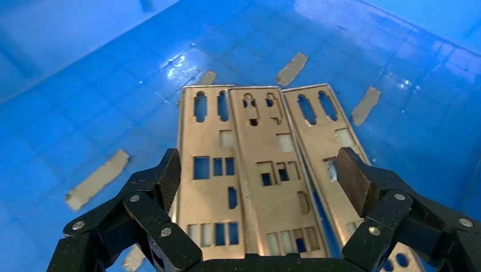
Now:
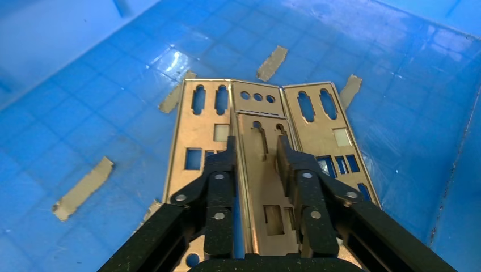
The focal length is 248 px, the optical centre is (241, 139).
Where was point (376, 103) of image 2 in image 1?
[394, 117]
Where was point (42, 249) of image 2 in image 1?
[52, 239]
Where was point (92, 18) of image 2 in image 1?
[115, 11]
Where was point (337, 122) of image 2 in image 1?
moved
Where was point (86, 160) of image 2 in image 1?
[101, 151]
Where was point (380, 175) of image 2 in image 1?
hidden
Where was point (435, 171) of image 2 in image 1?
[452, 188]
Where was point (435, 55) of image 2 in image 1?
[453, 73]
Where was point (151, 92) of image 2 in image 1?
[169, 88]
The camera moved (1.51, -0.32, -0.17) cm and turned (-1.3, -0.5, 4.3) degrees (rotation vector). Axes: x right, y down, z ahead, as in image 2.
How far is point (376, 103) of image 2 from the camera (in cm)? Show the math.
Match in image 1: (394, 117)
Lens distortion: small
With the camera's turn undone = (394, 117) rotated by (1.3, 0.5, -4.3) degrees = (395, 100)
Shift in x = 395 − 376 = 19 px
Pixels from centre = 395 − 241 = 154 px
Depth = (focal length × move right − pixels from centre × move ahead) ÷ shift = (248 × 1.51 − 154 × (-0.17)) ÷ 19 = (374.48 − (-26.18)) ÷ 19 = 400.66 ÷ 19 = 21.1 cm
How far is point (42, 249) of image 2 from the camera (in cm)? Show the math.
Match in image 1: (52, 239)
Lens distortion: small
With the camera's turn undone = (52, 239) rotated by (1.3, 0.5, -4.3) degrees = (65, 245)
Shift in x = 65 − 42 = 23 px
Pixels from centre = 65 − 241 = -176 px
Depth = (focal length × move right − pixels from centre × move ahead) ÷ shift = (248 × 1.51 − (-176) × (-0.17)) ÷ 23 = (374.48 − 29.92) ÷ 23 = 344.56 ÷ 23 = 15.0 cm
